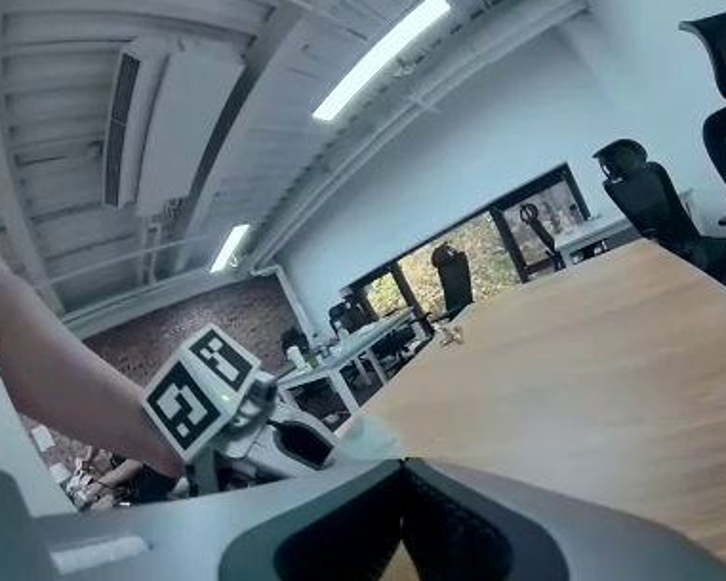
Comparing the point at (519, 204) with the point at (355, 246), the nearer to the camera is the point at (519, 204).
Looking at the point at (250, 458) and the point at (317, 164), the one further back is the point at (317, 164).
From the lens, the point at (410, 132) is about 2.98 m away.
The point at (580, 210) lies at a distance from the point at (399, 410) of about 2.83 m.
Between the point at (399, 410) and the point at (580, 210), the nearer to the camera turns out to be the point at (399, 410).
